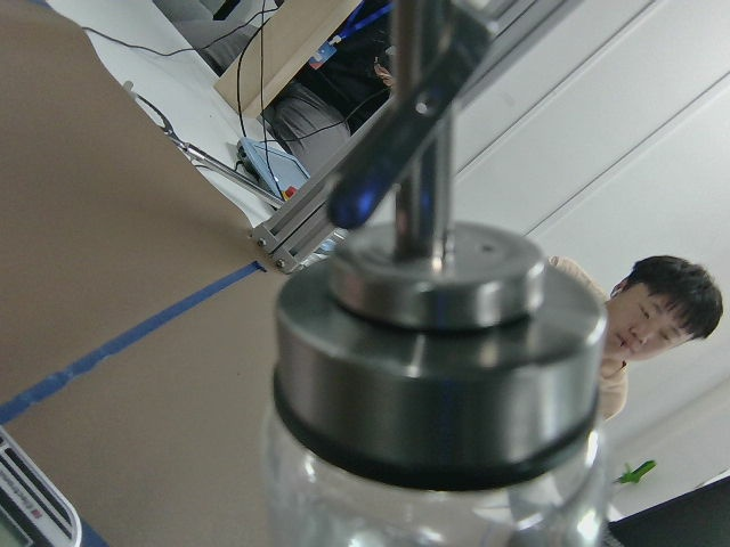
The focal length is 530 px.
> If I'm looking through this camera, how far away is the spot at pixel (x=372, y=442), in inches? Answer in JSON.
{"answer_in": 6.5}
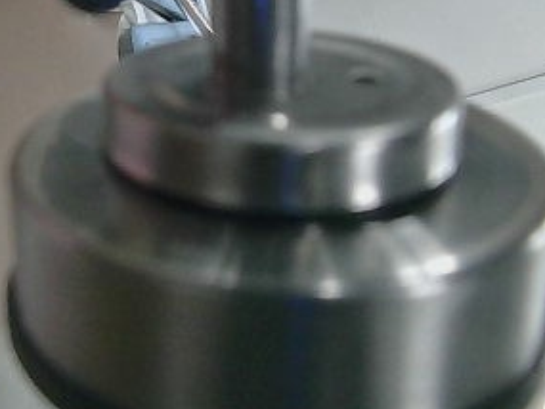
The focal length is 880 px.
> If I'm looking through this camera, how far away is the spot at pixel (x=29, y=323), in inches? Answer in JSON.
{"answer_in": 7.6}
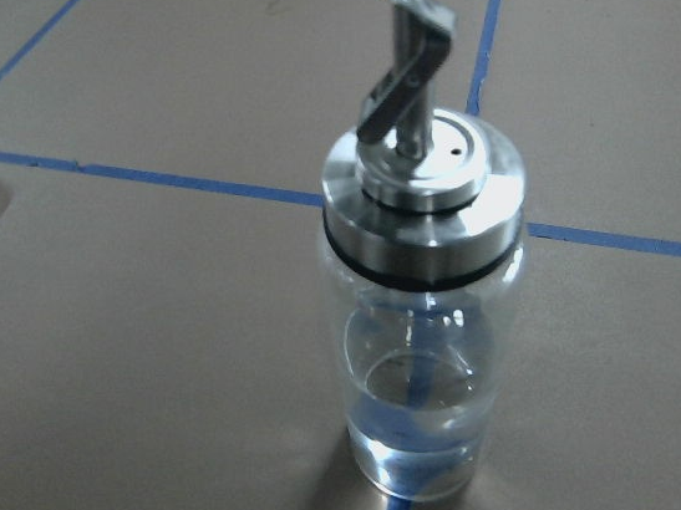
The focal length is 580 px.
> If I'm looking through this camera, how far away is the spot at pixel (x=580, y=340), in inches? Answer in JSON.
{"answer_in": 11.6}
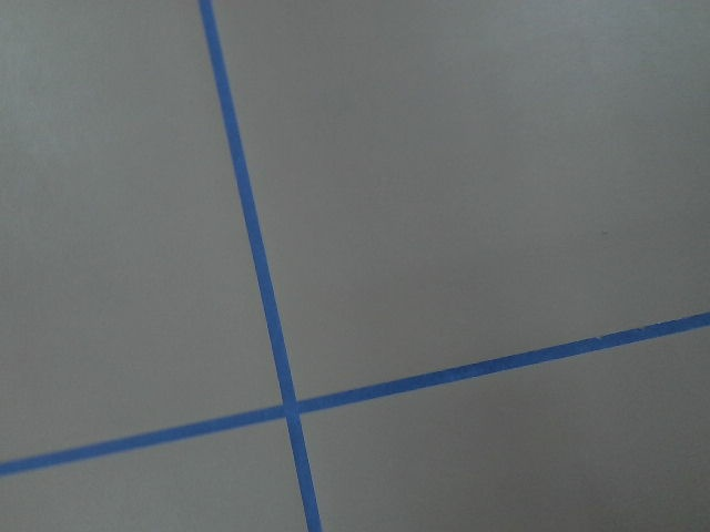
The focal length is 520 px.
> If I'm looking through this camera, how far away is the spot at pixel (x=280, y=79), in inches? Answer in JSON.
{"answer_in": 15.8}
